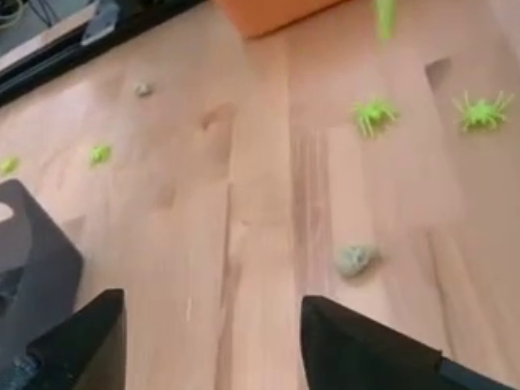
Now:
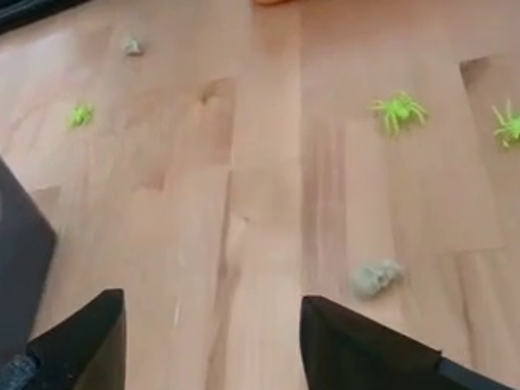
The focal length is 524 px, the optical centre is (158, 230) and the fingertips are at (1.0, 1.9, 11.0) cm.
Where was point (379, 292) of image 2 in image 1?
[361, 271]
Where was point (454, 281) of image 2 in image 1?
[427, 255]
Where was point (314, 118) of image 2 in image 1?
[300, 129]
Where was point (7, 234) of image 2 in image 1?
[37, 259]
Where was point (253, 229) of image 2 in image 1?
[251, 231]
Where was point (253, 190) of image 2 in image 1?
[250, 198]
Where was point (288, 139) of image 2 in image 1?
[279, 150]
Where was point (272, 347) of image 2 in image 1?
[272, 329]
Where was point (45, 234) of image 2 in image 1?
[73, 258]
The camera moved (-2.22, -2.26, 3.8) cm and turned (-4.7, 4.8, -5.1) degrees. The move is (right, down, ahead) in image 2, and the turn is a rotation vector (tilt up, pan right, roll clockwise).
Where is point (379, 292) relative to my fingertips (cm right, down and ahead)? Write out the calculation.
Same point in image 1: (361, 271)
Lens distortion: small
With the camera's turn undone = (361, 271) rotated by (4.7, -4.8, 5.1) degrees = (309, 243)
Parallax in x = 309 − 379 = -70 px
Pixels from centre = 309 − 158 = 151 px
Depth = (focal length × move right − pixels from centre × move ahead) / parallax = (524 × (-2.22) − 151 × 3.8) / (-70) = (-1163.28 − 573.8) / (-70) = -1737.08 / (-70) = 24.8 cm
Right of the camera = (x − centre x) × depth / focal length = (379 − 158) × 24.8 / 524 = 10.5 cm
Down from the camera = (y − centre y) × depth / focal length = (292 − 230) × 24.8 / 524 = 2.9 cm
Offset = (right, down, depth) − fingertips = (10.5, 2.9, 24.8) − (1.0, 1.9, 11.0) = (9.5, 1.0, 13.8) cm
If I closed now, would that point be between the fingertips? no
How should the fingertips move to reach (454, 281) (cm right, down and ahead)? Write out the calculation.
Same point in image 1: (427, 255)
Lens distortion: small
With the camera's turn undone = (427, 255) rotated by (4.7, -4.8, 5.1) degrees = (372, 233)
Parallax in x = 372 − 454 = -82 px
Pixels from centre = 372 − 158 = 214 px
Depth = (focal length × move right − pixels from centre × move ahead) / parallax = (524 × (-2.22) − 214 × 3.8) / (-82) = (-1163.28 − 813.2) / (-82) = -1976.48 / (-82) = 24.1 cm
Right of the camera ≈ 13.8 cm
Down from the camera ≈ 2.4 cm
Offset = (right, down, depth) − fingertips = (13.8, 2.4, 24.1) − (1.0, 1.9, 11.0) = (12.8, 0.5, 13.1) cm
If I closed now, would that point be between the fingertips? no
